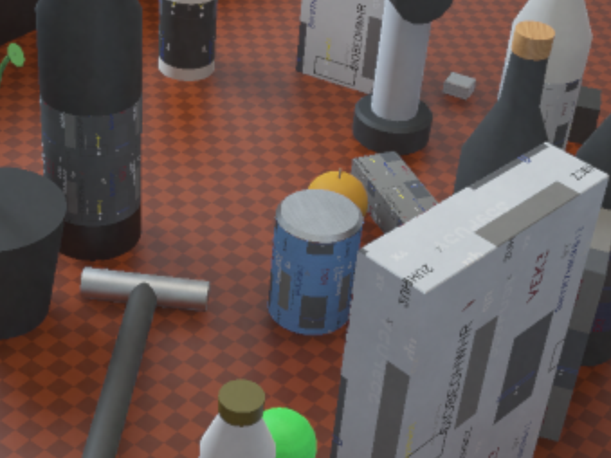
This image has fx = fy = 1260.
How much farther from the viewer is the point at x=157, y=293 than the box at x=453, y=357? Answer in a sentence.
The point at x=157, y=293 sits 30.6 cm further back.
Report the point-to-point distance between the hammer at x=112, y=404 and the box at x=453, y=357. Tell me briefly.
Roughly 31.1 cm in a straight line.
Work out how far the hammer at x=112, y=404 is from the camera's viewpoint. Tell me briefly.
Approximately 98.0 cm.
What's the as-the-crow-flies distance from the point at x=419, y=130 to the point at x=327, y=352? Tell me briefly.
Roughly 33.7 cm in a straight line.
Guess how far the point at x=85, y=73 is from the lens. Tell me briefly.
104.3 cm or so.
